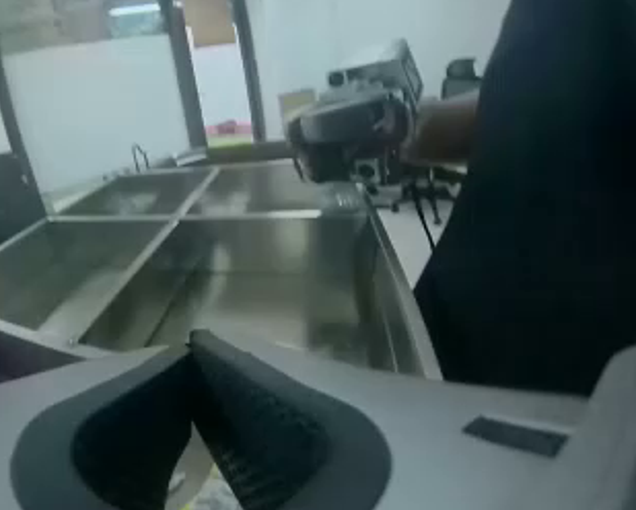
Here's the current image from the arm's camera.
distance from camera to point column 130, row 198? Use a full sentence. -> Measured from the camera, point column 130, row 198 is 85.9 centimetres away.
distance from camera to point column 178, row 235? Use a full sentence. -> Measured from the camera, point column 178, row 235 is 57.3 centimetres away.
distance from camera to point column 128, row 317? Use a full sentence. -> Measured from the camera, point column 128, row 317 is 40.8 centimetres away.
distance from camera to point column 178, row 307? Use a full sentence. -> Measured from the camera, point column 178, row 307 is 56.1 centimetres away.
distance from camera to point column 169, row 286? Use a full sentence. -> Measured from the camera, point column 169, row 286 is 56.3 centimetres away.
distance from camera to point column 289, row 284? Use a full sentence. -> Measured from the camera, point column 289, row 284 is 63.1 centimetres away.
